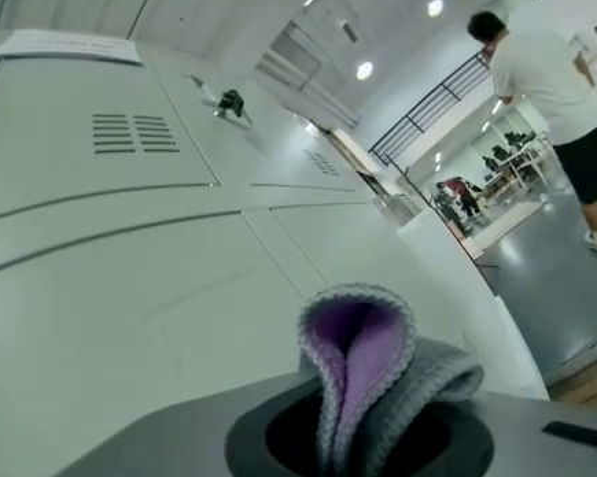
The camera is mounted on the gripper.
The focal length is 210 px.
[request] The spot at (164, 225) or the spot at (515, 104): which one is nearer the camera?
[reply] The spot at (164, 225)
[request] The spot at (493, 337) or the spot at (412, 370): which one is nearer the camera?
[reply] The spot at (412, 370)
[request] The spot at (209, 363) or the spot at (435, 258): which one is nearer the camera?
[reply] The spot at (209, 363)
[request] How far away from the viewer does the spot at (365, 89) sit in cm?
[reply] 500.8 cm
